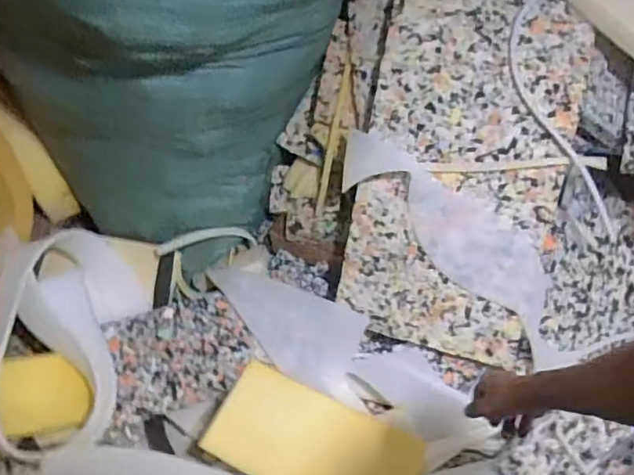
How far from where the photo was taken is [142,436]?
1355mm

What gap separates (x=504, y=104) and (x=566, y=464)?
0.832 metres

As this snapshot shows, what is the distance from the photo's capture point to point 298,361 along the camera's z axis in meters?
1.326

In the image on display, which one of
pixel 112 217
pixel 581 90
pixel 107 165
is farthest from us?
pixel 112 217

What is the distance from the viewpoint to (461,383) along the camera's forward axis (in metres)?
1.291

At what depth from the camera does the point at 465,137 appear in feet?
3.857

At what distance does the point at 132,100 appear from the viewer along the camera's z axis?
43.58 inches

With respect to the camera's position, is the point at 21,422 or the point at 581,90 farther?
the point at 21,422

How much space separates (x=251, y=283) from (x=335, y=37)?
24.94 inches

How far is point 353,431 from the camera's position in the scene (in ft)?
4.228

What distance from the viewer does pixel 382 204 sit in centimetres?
124.5

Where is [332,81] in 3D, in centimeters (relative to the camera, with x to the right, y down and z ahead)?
(4.1, -38.3, 136.2)

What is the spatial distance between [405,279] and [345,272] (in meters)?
0.145

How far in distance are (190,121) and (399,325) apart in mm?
652

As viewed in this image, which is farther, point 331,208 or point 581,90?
point 331,208

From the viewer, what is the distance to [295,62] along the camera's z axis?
1214 mm

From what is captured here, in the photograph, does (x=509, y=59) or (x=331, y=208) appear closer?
(x=509, y=59)

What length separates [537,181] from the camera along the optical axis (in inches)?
45.74

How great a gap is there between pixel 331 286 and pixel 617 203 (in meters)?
0.826

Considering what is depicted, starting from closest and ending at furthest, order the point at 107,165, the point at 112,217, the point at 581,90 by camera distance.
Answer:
the point at 581,90
the point at 107,165
the point at 112,217

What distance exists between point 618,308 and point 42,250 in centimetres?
142.6

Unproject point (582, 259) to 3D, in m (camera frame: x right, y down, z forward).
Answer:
(0.655, 0.054, 1.322)

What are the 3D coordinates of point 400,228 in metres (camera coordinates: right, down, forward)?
(0.191, -0.019, 1.245)
